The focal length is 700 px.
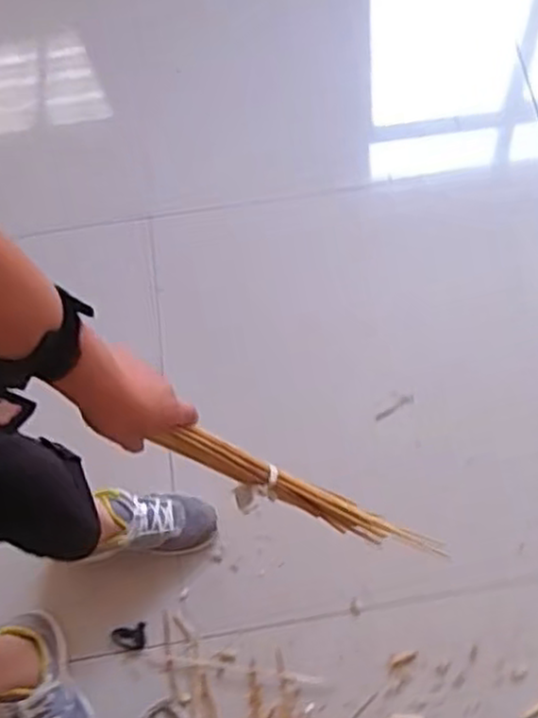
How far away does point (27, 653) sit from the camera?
3.231 ft

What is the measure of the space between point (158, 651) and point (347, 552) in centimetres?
32.8

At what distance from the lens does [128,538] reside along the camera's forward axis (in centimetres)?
105.9

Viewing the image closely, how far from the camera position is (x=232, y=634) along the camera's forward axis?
1.07m

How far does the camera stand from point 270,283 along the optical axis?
1343mm

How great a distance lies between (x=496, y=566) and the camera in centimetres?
105.5

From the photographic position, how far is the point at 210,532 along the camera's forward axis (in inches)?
44.04

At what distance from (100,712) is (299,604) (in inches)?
12.99

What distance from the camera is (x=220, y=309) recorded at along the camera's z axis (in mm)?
1364

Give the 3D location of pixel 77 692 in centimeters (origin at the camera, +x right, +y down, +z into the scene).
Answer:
(-27.6, 50.2, 103.6)

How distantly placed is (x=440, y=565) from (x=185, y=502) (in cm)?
42.1

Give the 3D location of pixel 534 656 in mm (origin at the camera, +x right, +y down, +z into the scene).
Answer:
(406, 457, 972)

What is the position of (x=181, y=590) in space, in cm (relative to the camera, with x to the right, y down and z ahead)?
(-13.1, 37.6, 110.5)

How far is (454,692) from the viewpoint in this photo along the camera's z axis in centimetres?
97.0

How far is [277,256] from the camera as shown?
1342mm
